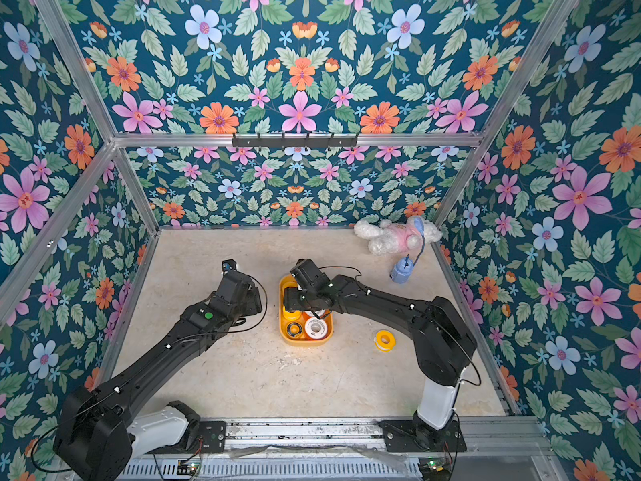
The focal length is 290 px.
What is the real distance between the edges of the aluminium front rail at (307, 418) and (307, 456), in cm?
8.3
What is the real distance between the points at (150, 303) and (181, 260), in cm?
20.0
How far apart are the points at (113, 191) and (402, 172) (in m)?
1.012
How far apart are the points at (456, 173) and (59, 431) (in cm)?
127.2
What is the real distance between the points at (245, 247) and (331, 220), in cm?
38.0
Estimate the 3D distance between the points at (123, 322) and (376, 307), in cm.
86.1
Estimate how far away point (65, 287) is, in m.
0.783
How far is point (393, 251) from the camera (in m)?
1.091
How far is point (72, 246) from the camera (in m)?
0.807
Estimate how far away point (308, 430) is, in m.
0.765
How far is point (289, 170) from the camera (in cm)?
106.1
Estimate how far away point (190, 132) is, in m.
0.943
